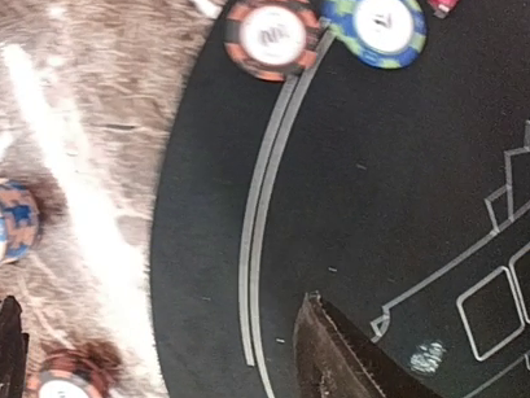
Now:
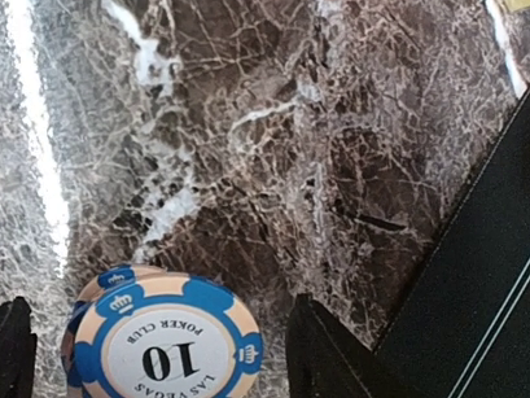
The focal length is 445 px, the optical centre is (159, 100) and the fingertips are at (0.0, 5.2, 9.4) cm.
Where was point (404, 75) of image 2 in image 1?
[111, 34]
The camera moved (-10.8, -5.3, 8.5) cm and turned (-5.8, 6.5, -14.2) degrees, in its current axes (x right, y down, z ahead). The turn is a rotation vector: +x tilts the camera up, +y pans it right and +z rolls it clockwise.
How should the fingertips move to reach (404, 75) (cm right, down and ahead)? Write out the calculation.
Match in image 1: (111, 34)
Lens distortion: too large to triangulate
Depth ~ 11.8 cm
Right of the camera ~ 7.3 cm
Down from the camera ~ -0.7 cm
From the fingertips = (right, down, depth) - fingertips = (7.3, -0.7, 11.8) - (0.0, 5.2, 9.4) = (7.3, -5.9, 2.4) cm
Would the fingertips close on that exact spot? no
